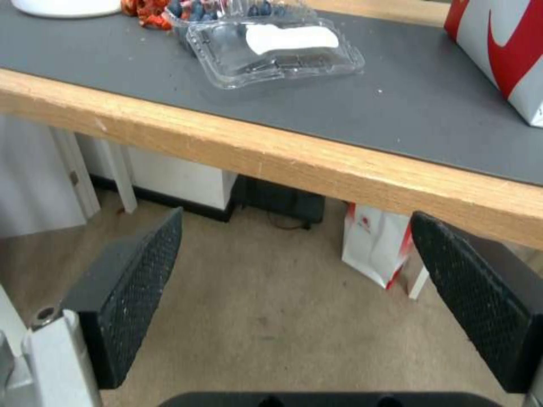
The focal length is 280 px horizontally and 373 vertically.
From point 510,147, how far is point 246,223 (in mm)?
1093

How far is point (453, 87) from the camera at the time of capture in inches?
12.57

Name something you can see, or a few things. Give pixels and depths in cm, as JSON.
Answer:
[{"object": "lid", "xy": [277, 48], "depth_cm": 29.1}]

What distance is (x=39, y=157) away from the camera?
104.5cm

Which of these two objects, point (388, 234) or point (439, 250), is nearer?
point (439, 250)

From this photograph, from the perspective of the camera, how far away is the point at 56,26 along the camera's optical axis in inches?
15.30

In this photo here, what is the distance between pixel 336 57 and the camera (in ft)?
1.07

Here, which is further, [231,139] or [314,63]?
[314,63]

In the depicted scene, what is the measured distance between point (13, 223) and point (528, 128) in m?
1.58

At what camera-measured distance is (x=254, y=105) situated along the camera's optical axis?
0.27 meters

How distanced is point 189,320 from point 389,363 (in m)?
0.70

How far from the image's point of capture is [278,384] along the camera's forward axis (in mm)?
867

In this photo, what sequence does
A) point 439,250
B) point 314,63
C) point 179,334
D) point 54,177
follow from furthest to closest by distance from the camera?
1. point 54,177
2. point 179,334
3. point 314,63
4. point 439,250

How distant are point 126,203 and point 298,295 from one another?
852 mm

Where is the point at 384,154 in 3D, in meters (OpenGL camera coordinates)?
(0.093, 0.033, -0.226)

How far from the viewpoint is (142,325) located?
0.09 meters

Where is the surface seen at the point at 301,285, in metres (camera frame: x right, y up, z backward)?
(0.118, -0.235, -1.092)

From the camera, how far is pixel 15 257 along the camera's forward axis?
1084mm
